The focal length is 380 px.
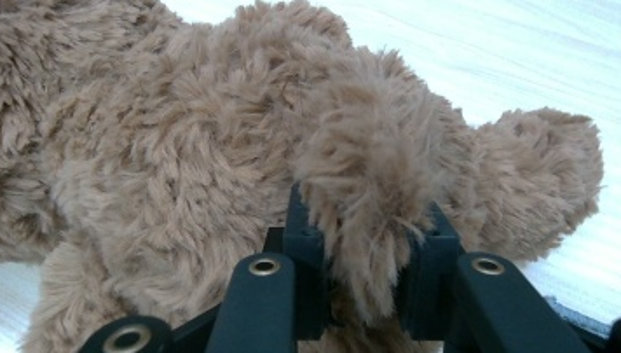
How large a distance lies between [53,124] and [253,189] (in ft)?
0.275

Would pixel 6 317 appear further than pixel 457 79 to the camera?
No

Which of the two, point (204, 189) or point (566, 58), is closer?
point (204, 189)

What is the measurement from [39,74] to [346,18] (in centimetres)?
21.0

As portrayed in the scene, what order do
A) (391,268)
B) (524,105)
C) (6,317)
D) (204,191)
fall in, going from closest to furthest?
(391,268), (204,191), (6,317), (524,105)

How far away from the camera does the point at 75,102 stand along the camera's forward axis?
13.6 cm

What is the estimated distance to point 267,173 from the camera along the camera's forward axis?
10.6 cm

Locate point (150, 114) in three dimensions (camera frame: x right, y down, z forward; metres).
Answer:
(-0.051, -0.020, 0.122)

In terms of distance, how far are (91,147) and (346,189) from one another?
0.301ft

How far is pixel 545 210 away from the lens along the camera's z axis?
0.461ft

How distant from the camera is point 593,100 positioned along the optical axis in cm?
24.3

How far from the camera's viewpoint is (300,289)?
0.079 metres

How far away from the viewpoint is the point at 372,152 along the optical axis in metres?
0.085

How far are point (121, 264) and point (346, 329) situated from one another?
67 millimetres

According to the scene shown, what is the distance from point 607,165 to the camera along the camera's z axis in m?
0.220

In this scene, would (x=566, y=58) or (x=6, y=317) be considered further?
(x=566, y=58)

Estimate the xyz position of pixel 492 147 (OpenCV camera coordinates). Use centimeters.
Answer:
(7.2, -1.1, 14.8)

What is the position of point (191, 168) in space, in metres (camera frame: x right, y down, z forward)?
(-0.034, -0.002, 0.109)

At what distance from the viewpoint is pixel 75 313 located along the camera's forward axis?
115mm

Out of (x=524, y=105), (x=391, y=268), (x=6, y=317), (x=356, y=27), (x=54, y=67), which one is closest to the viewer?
(x=391, y=268)

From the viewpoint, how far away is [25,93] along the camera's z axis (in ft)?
0.455

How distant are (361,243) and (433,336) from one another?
0.083 ft

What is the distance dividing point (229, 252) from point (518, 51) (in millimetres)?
261
